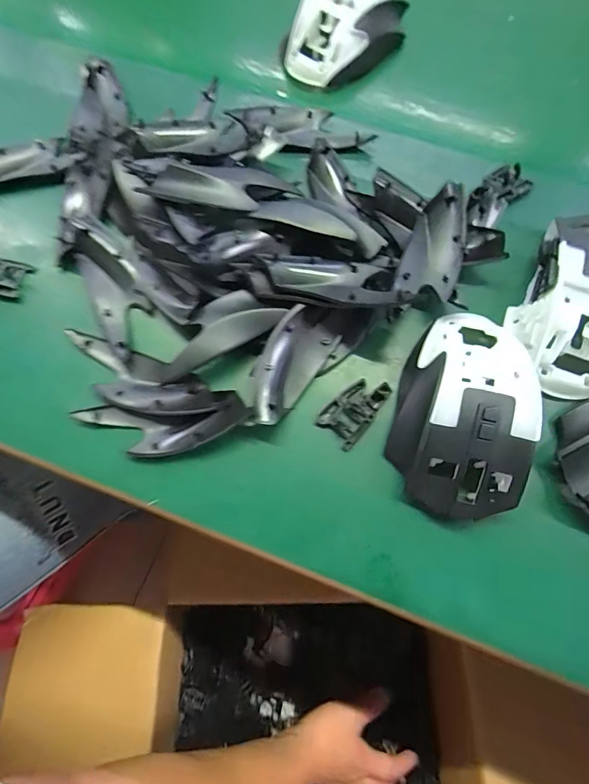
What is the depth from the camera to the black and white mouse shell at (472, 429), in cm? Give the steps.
Edge pixels: (465, 312), (465, 521)
Physical span across the view ≈ 11.4 cm
Span in the image = 521 - 312 = 209 px
Focal length ≈ 400 px
Depth = focal length × physical span / span in the image = 400 × 11.4 / 209 = 21.8 cm
